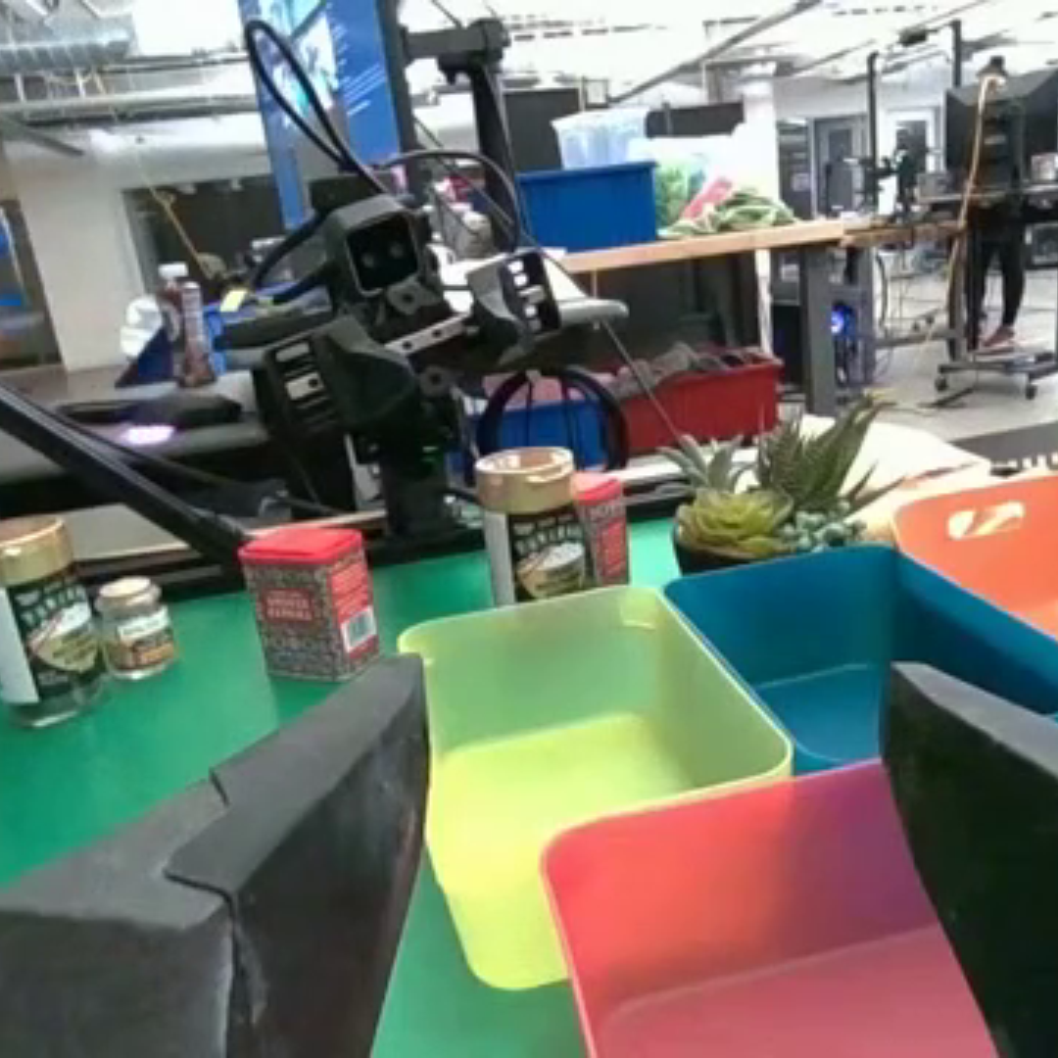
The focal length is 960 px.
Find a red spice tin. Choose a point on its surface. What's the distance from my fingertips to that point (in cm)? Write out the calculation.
Where the fingertips would meet: pixel (668, 699), depth ≈ 10.9 cm
Red spice tin: pixel (304, 562), depth ≈ 56.6 cm
Forward = object depth - fingertip depth = 56.6 - 10.9 = 45.7 cm
Right of the fingertips ≈ -17.2 cm
Down from the fingertips ≈ -0.3 cm
Straight-line distance = √(forward² + right² + down²) = √(45.7² + (-17.2)² + (-0.3)²) = 48.8 cm
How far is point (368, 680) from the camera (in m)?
0.097
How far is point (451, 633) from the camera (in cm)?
46.6
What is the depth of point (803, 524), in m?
0.533
